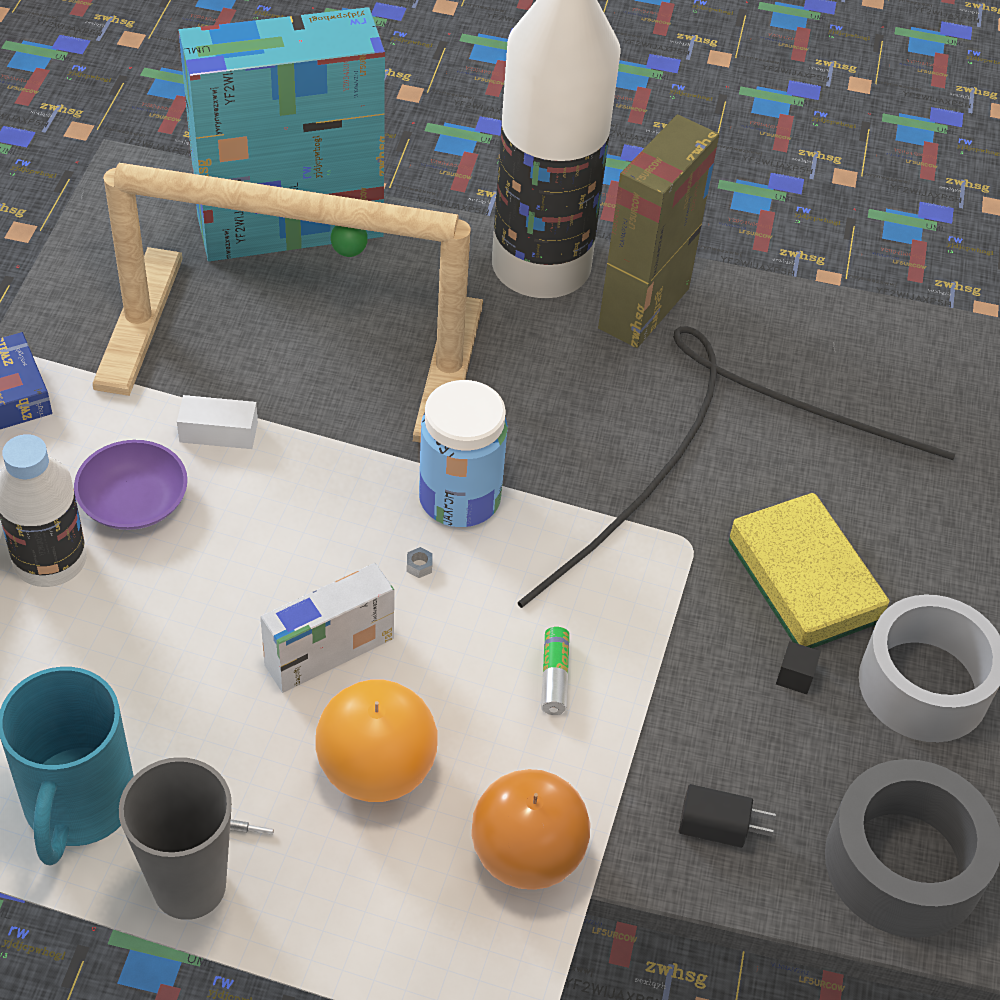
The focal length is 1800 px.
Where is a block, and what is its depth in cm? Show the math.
Position in the image: (217, 422)
Edge pixels: (177, 418), (256, 425)
Size in the image = √((256 - 177)² + (425 - 418)²) = 79 px
Physical size ≈ 6.2 cm
Depth = focal length · physical size / size in the image = 1800 · 6.2 / 79 = 141.3 cm
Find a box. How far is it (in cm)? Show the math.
Position in the image: (656, 229)
Edge pixels: (632, 345), (677, 114)
Size in the image = √((677 - 632)² + (345 - 114)²) = 235 px
Physical size ≈ 19.7 cm
Depth = focal length · physical size / size in the image = 1800 · 19.7 / 235 = 150.9 cm
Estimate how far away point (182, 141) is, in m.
2.540
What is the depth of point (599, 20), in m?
1.367
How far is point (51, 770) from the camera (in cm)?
113.0
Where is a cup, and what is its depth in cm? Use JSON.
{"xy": [179, 823], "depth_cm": 117.9}
